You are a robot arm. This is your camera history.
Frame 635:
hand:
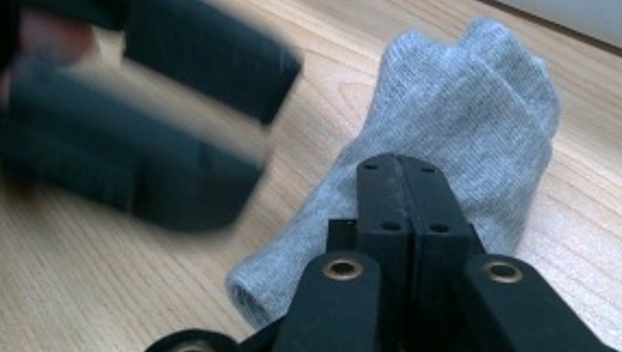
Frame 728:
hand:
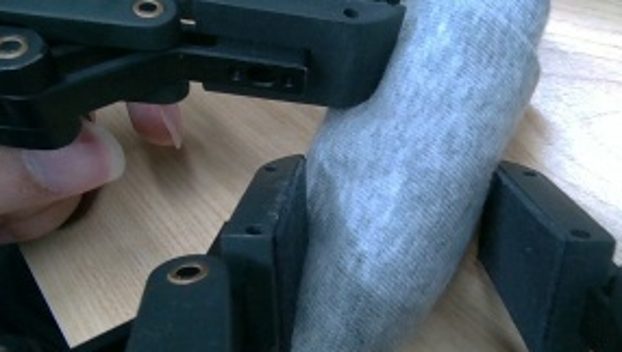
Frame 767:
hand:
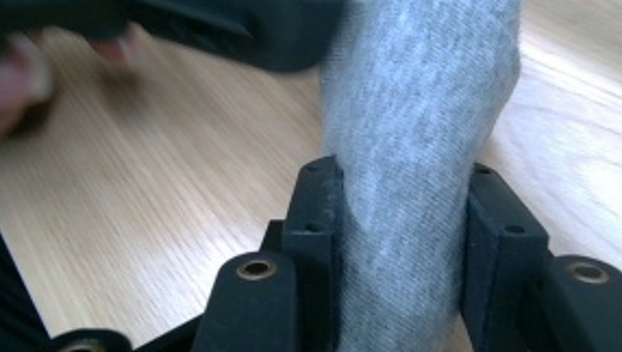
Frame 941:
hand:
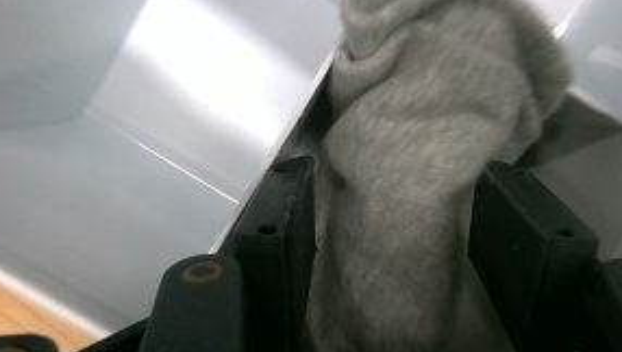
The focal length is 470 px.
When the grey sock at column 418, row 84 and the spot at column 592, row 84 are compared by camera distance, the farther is the spot at column 592, row 84.
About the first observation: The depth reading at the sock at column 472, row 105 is 3.5 in.
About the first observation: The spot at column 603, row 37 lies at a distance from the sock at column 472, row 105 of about 3.9 in.
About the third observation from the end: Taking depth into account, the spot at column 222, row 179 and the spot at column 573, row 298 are 4.3 in apart.
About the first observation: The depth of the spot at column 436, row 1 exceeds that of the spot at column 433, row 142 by 3.7 in.
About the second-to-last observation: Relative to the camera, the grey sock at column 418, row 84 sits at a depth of 3.0 in.
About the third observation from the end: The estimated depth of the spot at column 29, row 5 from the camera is 3.3 in.
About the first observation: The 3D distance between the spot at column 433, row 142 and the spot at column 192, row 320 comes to 3.0 in.
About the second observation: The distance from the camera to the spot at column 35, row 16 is 3.3 in.
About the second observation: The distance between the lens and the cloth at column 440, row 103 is 3.1 in.
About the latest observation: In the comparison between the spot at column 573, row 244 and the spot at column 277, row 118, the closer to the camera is the spot at column 573, row 244.
